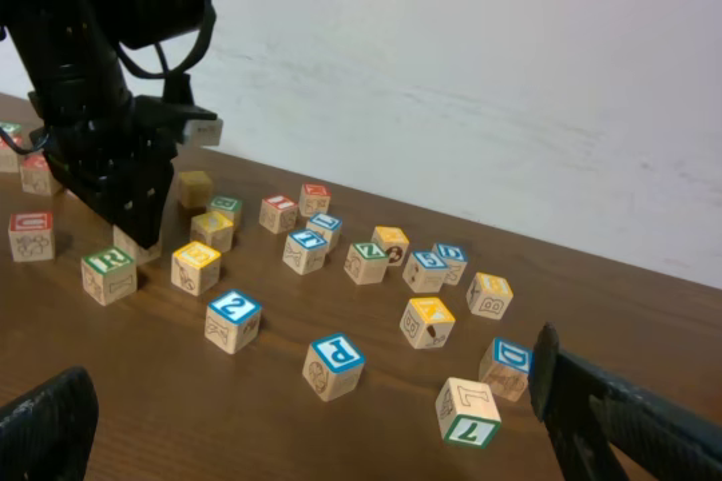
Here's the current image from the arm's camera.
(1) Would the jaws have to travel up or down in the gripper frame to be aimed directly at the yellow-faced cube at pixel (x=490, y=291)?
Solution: down
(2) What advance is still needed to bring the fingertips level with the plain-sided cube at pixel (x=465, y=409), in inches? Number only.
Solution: 5.4
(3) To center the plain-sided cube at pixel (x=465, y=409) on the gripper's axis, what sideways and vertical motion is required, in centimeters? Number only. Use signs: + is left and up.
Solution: -10.2, -14.5
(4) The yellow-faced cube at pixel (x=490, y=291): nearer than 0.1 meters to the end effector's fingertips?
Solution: Nope.
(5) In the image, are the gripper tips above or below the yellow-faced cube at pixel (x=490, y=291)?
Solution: Below.
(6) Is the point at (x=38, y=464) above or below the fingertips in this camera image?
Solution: Below.
